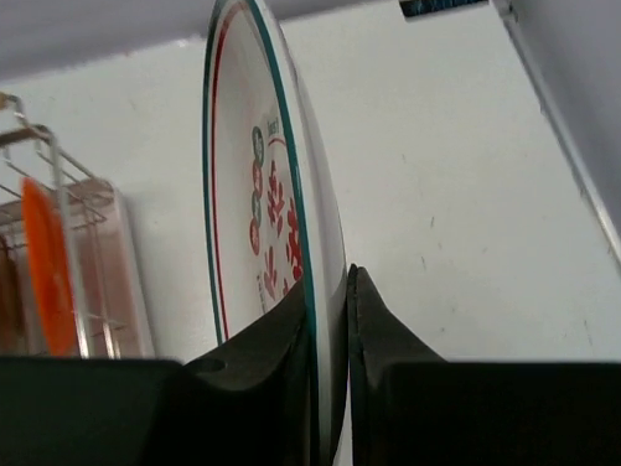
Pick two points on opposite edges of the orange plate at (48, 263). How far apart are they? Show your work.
Real size: about 2.5 cm
Opposite edges: (30, 269), (67, 264)
Apparent size = sqrt((67 - 30)^2 + (269 - 264)^2) = 37 px
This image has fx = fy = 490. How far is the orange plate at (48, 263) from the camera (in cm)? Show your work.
Depth = focal length * real size / apparent size = 490 * 2.5 / 37 = 33.1 cm
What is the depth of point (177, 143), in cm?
53.5
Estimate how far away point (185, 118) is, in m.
0.55
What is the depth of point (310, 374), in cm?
9.6
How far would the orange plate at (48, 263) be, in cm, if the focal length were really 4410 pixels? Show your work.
Depth = focal length * real size / apparent size = 4410 * 2.5 / 37 = 298.0 cm
